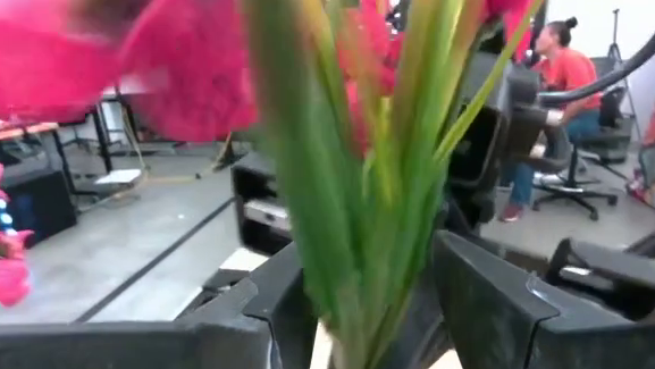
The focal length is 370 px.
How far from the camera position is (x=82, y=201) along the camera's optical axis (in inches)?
138.52

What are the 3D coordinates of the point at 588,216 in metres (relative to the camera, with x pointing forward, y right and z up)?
(2.914, 2.153, -0.262)

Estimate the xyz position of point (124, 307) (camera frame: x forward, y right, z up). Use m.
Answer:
(2.055, -1.116, -0.675)

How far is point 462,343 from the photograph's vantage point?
0.086 m

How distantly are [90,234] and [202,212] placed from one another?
848 millimetres

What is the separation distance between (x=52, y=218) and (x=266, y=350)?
3559 mm

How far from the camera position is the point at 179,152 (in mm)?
5166

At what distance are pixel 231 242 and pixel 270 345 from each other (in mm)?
2775

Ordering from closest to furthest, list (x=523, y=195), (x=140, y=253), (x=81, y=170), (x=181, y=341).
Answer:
(x=181, y=341) → (x=140, y=253) → (x=523, y=195) → (x=81, y=170)

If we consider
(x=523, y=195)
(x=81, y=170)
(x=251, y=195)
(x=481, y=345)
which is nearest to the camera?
(x=481, y=345)

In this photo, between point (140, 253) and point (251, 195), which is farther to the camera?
point (140, 253)

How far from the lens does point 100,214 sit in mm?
3319

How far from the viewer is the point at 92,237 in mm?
2883

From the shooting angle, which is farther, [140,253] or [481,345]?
[140,253]

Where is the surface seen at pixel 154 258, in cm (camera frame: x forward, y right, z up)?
(254.1, -117.2, -50.2)

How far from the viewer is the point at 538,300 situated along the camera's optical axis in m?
0.063

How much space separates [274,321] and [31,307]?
2678 mm

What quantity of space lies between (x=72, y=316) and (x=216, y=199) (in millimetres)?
1679

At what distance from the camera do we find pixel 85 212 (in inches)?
132.37

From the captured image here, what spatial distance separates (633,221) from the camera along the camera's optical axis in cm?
275.5

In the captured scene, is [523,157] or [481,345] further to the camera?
[523,157]

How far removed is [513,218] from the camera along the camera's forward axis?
9.656 feet

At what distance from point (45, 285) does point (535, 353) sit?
2.898m
